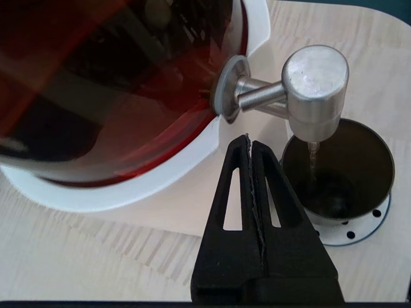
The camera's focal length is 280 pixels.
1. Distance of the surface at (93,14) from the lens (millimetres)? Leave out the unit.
98
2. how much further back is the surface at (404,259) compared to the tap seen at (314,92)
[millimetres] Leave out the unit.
187
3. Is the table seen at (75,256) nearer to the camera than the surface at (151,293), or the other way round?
surface at (151,293)
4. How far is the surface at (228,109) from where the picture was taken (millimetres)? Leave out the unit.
144
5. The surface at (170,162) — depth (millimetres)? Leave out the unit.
145
